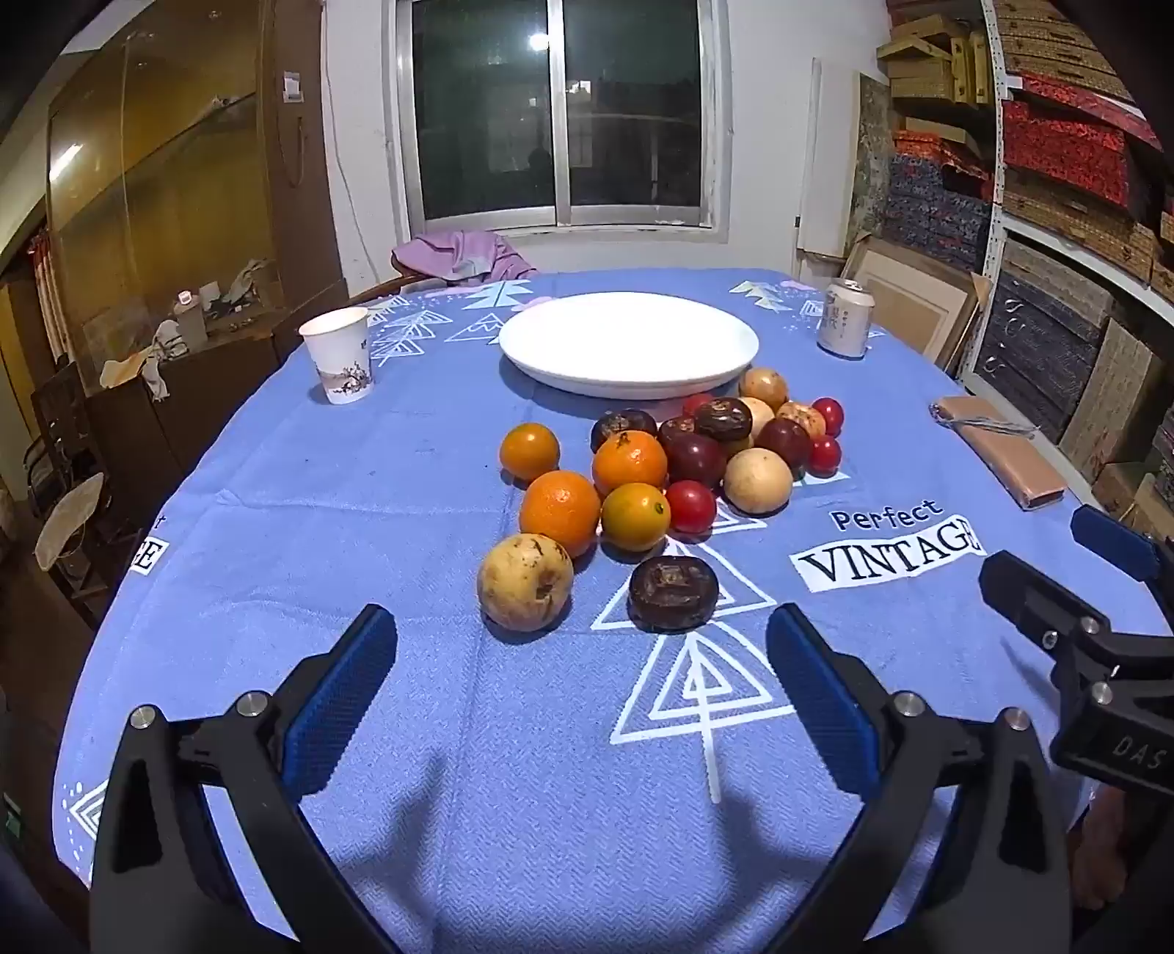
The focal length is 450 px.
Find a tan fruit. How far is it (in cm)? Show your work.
Location: (527, 574)
Edge pixels: (499, 625), (549, 538)
Apparent span = √((549 − 499)² + (625 − 538)²) = 100 px
True span ≈ 4.5 cm
Depth = focal length × true span ÷ apparent span = 450 × 4.5 ÷ 100 = 20.2 cm
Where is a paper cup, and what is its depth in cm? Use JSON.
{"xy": [336, 336], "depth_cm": 36.0}
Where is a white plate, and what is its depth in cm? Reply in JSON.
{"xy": [637, 346], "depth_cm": 46.5}
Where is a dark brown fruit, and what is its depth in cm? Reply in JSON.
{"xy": [670, 591], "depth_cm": 20.3}
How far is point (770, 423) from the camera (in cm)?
29.1
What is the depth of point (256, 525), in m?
0.264
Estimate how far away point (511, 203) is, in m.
1.406
